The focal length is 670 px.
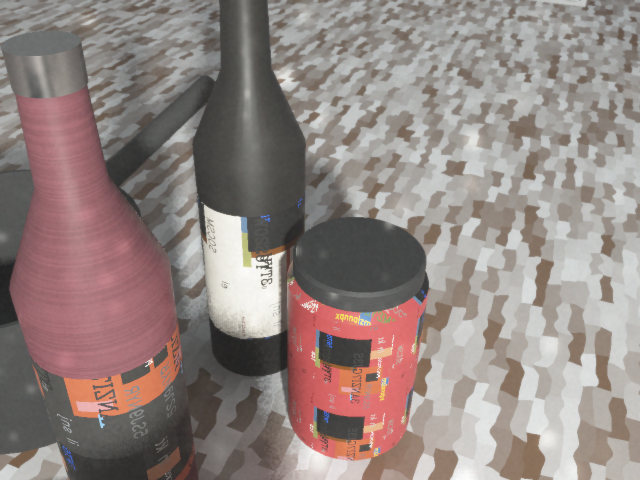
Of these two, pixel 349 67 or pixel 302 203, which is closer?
pixel 302 203

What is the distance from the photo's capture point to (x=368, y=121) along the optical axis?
91.3 cm

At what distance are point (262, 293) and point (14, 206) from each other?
24.4 centimetres

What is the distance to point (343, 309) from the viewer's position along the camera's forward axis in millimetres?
386

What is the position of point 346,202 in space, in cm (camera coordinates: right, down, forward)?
(2.9, -4.2, 74.1)

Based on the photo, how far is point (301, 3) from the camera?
4.459ft

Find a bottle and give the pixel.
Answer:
[93, 286]

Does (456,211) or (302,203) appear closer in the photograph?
(302,203)

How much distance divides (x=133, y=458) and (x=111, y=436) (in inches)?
0.89

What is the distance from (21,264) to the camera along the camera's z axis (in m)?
0.306

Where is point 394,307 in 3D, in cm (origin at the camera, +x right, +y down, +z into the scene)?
(4.4, 4.0, 39.2)

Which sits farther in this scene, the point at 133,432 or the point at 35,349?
the point at 133,432

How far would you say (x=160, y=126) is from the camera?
1.959 ft

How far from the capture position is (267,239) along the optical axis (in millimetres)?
454

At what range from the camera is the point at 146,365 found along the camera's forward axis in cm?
33.3

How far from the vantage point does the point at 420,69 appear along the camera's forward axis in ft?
3.528

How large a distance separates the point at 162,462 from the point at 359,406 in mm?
126

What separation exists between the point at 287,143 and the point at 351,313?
0.118 metres
